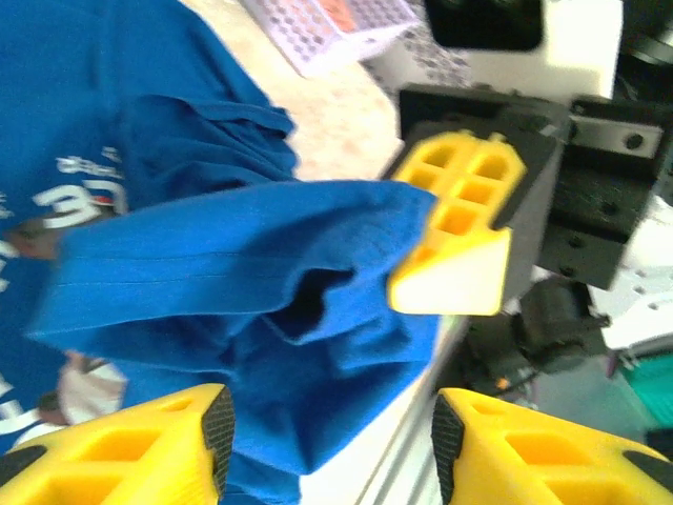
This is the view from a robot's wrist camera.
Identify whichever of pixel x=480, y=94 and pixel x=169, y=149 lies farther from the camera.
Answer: Pixel x=169, y=149.
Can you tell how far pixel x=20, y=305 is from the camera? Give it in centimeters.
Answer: Approx. 24.0 cm.
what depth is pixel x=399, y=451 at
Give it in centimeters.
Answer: Approx. 36.9 cm.
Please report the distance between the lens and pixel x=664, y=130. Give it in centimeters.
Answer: Approx. 13.4 cm.
